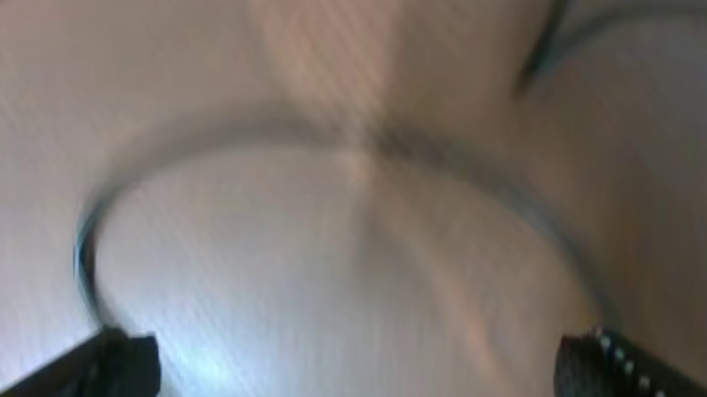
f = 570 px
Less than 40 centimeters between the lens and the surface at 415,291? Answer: yes
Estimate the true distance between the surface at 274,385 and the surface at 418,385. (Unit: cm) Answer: about 6.3 centimeters
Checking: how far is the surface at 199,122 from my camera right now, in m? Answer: about 0.264 meters
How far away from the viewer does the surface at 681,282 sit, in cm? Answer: about 26.7 centimeters
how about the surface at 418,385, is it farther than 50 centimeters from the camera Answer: no
